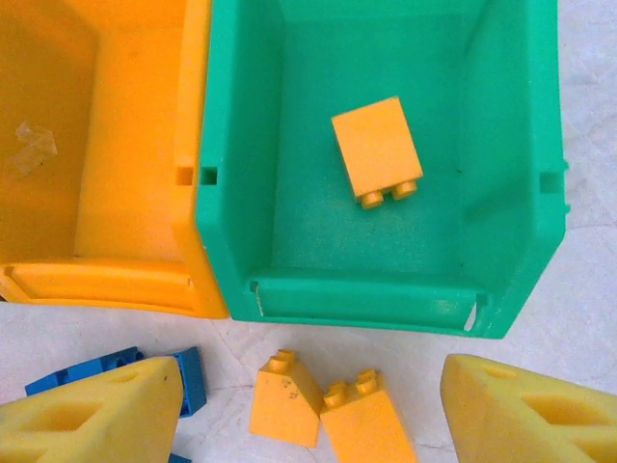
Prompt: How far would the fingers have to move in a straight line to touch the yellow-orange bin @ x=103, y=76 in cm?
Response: 22.9 cm

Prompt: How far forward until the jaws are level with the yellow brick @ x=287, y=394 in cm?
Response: 5.2 cm

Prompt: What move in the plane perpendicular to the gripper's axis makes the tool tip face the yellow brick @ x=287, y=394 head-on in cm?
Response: left by 0.9 cm and down by 6.8 cm

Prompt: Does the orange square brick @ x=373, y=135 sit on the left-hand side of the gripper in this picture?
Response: no

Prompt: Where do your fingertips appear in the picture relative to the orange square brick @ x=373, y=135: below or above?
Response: below

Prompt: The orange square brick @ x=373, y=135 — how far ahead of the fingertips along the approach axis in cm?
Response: 10.5 cm

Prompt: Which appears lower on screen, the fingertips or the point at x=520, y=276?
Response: the fingertips

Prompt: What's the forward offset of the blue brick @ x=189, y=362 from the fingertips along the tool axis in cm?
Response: 7.7 cm

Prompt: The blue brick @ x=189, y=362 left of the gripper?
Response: yes

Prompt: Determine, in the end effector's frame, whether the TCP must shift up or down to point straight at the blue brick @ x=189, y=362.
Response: down

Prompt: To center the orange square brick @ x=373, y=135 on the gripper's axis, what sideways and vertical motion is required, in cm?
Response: right by 2.9 cm and up by 3.6 cm

